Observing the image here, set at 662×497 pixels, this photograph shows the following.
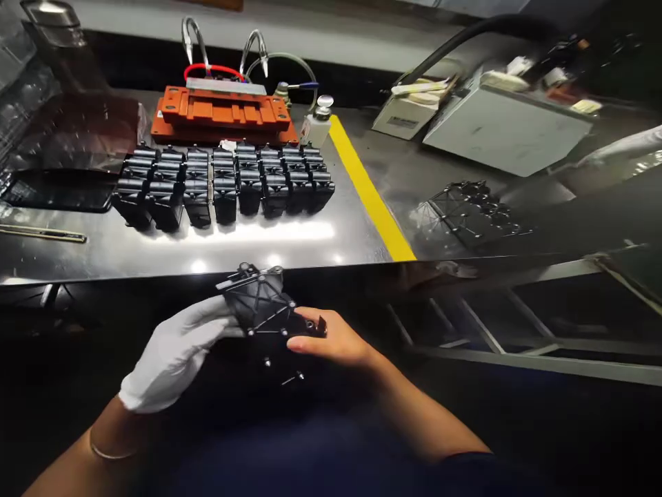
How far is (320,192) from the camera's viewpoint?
0.402 meters

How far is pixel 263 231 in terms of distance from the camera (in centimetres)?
47.2

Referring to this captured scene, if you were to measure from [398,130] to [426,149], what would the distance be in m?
0.111

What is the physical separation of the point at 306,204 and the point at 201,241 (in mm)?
242

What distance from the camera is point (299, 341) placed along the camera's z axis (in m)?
0.234

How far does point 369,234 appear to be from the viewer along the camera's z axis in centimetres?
48.9

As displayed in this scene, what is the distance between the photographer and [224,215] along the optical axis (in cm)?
34.5

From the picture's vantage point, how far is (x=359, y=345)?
275 mm

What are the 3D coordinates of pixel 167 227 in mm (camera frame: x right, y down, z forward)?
(-275, -48, 312)

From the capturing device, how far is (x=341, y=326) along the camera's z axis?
0.932 ft

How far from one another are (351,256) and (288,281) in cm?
113.9

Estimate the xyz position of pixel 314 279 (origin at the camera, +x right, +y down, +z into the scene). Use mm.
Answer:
(-112, 272, 1457)

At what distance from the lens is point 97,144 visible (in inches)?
13.46

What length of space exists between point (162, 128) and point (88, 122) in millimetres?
164

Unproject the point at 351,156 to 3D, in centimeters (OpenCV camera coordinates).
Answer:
(4.9, -31.0, 58.3)

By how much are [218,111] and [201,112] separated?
3.6 centimetres

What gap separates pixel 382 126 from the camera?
27.28 inches
